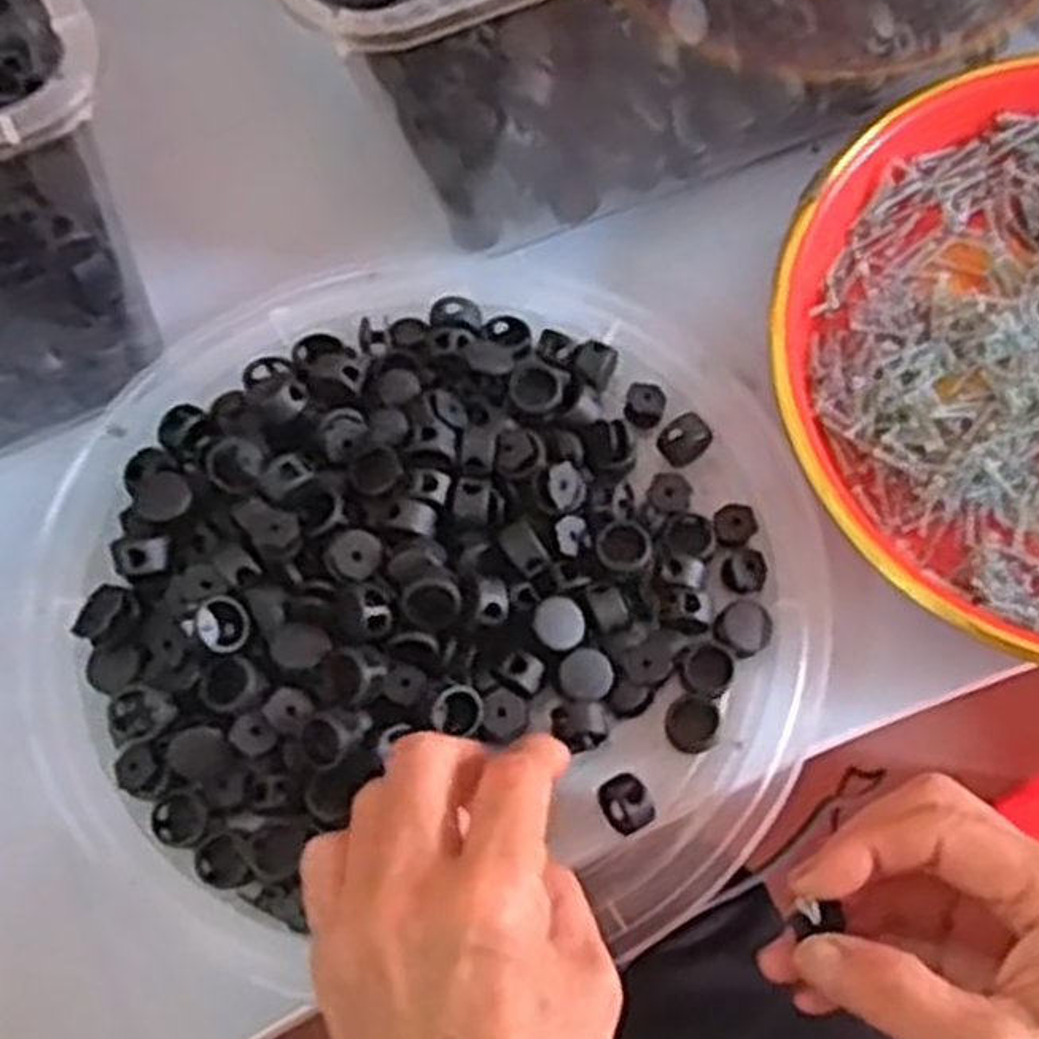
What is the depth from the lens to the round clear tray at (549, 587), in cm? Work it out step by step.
Opposite edges: (25, 623), (831, 623)
Physical span across the view: about 24.4 cm
Apparent span = 831 - 25 = 806 px
Focal length: about 1260 px
Depth = focal length * physical span / apparent span = 1260 * 24.4 / 806 = 38.1 cm
